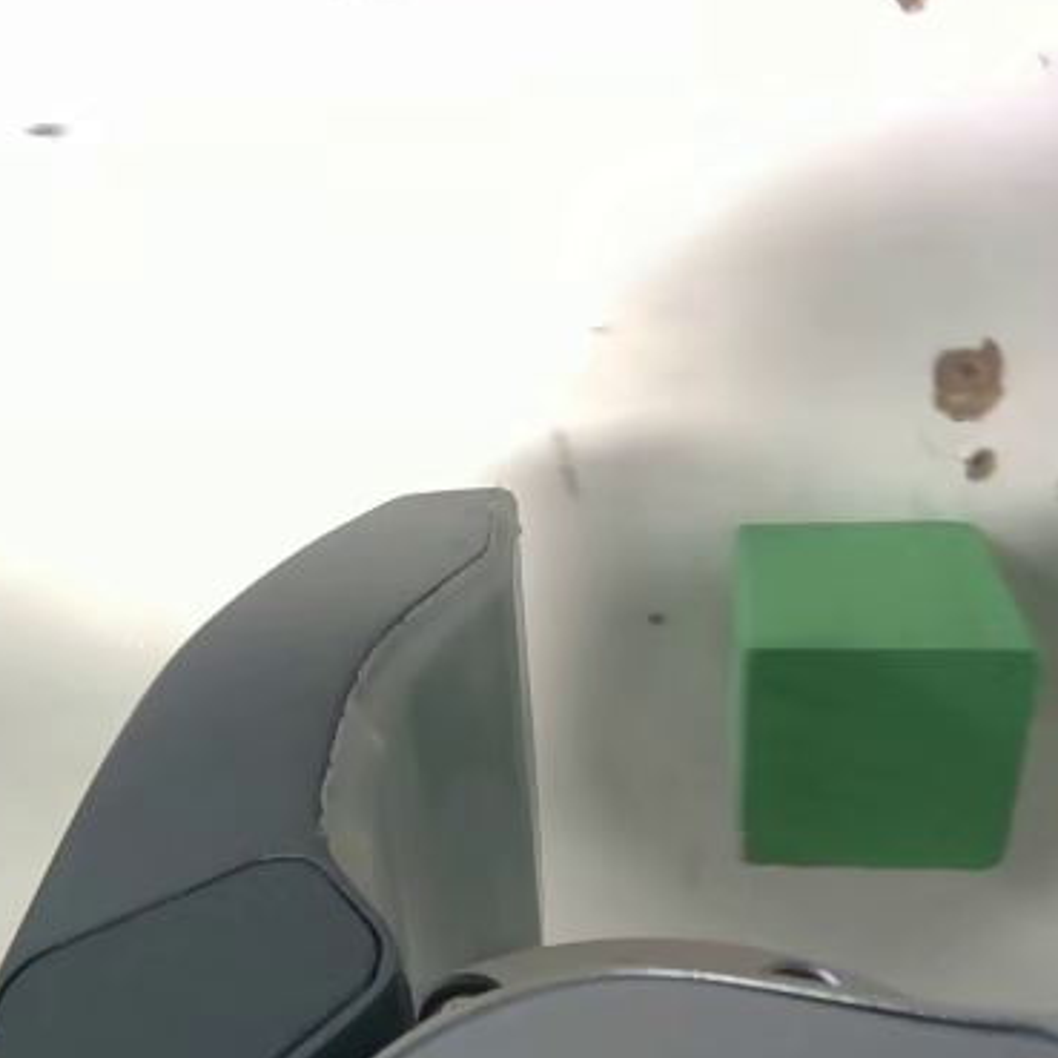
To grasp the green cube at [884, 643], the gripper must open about 40mm.
